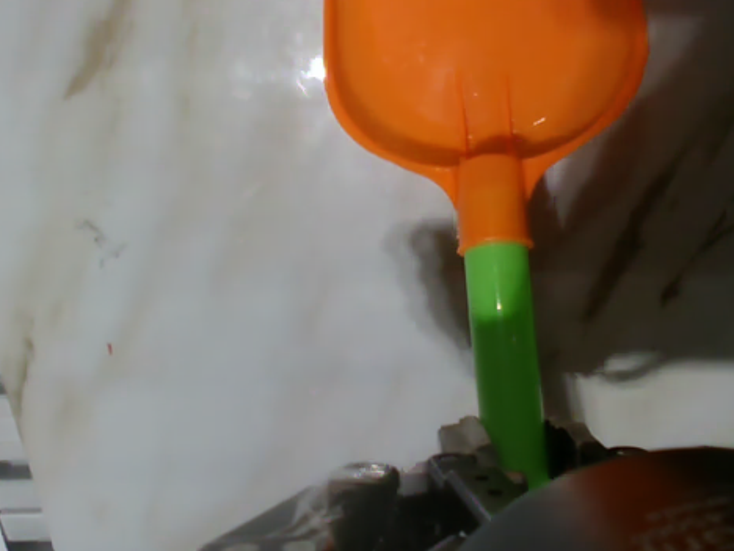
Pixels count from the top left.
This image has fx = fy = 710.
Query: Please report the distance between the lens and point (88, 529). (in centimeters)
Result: 34.3 cm
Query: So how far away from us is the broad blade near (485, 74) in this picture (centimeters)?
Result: 19.5 cm
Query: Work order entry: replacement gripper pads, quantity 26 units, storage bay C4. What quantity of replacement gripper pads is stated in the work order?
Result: 26 units.
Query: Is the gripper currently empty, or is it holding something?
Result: The gripper is holding something between its jaws.
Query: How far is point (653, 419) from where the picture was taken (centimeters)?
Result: 28.3 cm
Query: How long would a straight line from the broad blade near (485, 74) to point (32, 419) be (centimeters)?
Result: 25.8 cm
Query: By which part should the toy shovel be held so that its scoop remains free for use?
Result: By its straight handle.
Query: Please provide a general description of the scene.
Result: A gripper at the lower edge of the view holds a plastic shovel with a green handle and an orange scoop. Beneath it is a glossy, pale surface with brownish, marble-like streaks. Dark shadows fall across the right side of the surface.
